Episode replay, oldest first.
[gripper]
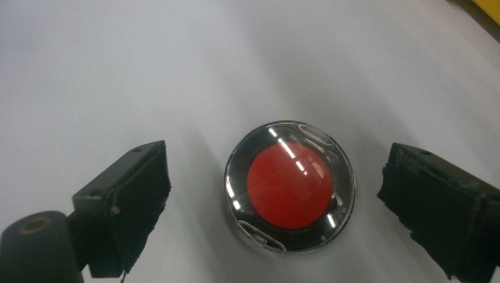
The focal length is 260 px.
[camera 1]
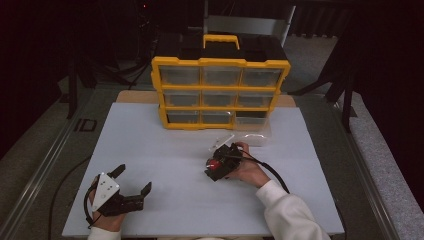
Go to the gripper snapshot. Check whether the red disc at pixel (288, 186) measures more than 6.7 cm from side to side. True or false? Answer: False.
